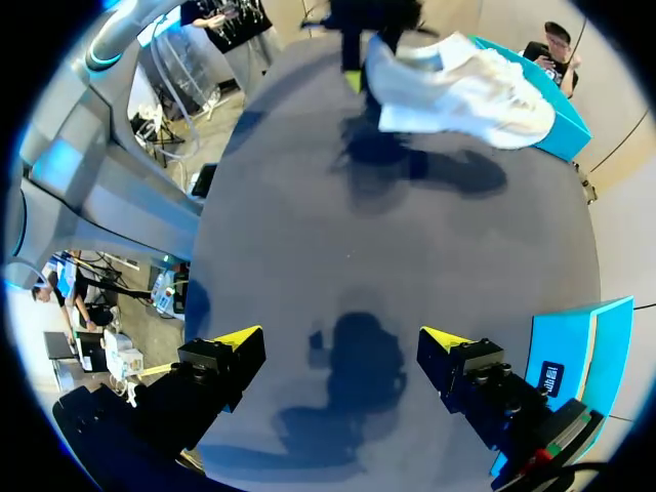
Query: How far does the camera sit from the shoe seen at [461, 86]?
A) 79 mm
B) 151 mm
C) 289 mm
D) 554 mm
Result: B
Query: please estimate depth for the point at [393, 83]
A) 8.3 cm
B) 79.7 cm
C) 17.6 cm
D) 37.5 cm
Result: C
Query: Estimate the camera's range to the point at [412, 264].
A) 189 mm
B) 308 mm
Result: B
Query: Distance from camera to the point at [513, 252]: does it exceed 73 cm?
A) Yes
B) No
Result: B
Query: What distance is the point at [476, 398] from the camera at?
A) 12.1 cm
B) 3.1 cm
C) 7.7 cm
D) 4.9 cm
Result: D
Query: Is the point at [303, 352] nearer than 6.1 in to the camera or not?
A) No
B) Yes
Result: A
